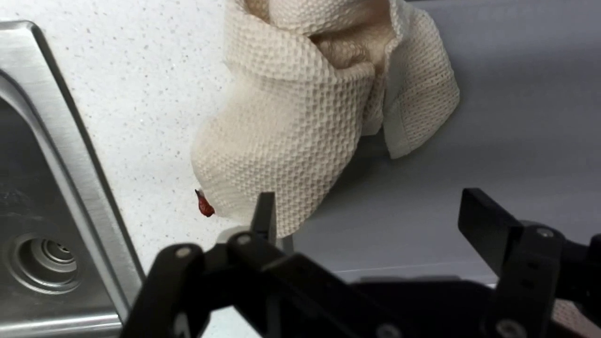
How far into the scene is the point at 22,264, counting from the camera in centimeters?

53.3 centimetres.

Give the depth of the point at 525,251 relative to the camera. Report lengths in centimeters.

9.8 centimetres.

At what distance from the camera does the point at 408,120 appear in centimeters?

28.3 centimetres.

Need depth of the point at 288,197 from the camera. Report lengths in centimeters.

23.1 centimetres.

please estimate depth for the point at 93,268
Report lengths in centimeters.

37.1 centimetres.

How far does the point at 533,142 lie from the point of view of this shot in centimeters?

31.9 centimetres.

